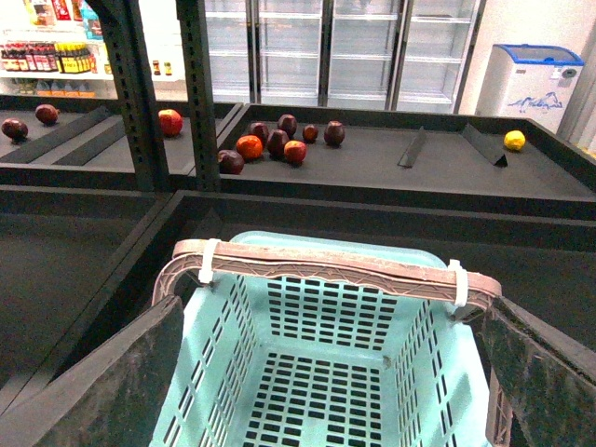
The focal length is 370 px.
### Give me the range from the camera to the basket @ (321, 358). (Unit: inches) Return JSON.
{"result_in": 22.3}

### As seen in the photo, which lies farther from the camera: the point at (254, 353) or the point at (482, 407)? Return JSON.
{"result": "point at (254, 353)"}

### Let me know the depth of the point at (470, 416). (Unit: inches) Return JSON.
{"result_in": 12.0}

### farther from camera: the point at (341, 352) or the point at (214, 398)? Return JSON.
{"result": "point at (341, 352)"}

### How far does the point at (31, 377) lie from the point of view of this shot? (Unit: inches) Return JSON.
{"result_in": 18.6}

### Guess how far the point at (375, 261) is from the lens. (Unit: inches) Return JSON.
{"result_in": 11.3}

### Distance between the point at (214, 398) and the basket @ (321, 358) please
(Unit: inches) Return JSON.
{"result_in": 7.8}

